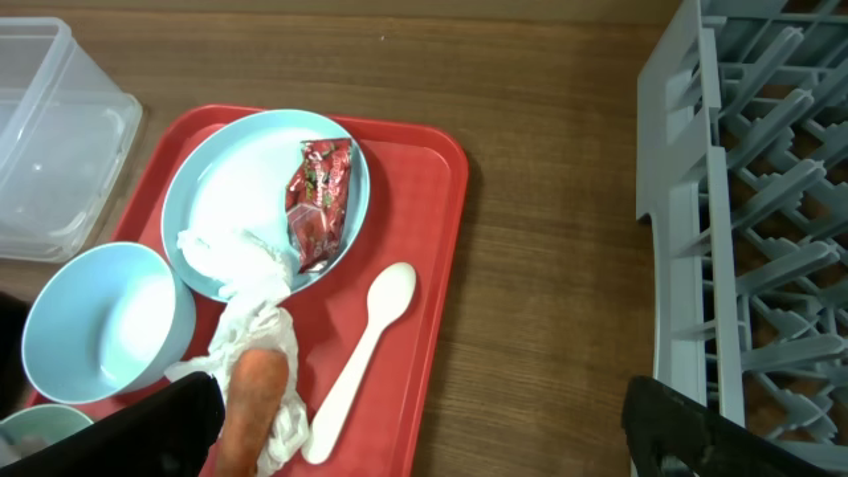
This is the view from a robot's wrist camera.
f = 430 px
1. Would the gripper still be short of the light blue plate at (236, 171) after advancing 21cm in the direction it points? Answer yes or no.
yes
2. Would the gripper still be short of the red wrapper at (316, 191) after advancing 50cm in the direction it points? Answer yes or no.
no
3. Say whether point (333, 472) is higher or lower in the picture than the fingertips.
lower
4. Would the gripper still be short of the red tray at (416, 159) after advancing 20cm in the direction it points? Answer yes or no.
yes
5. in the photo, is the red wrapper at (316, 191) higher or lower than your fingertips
higher
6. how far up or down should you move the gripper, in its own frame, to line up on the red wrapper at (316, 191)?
4.4cm down
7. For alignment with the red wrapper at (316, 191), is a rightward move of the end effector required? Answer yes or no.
no
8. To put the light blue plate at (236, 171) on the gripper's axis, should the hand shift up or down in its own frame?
down
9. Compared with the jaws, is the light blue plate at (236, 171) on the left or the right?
left
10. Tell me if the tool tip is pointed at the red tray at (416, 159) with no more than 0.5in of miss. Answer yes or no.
no
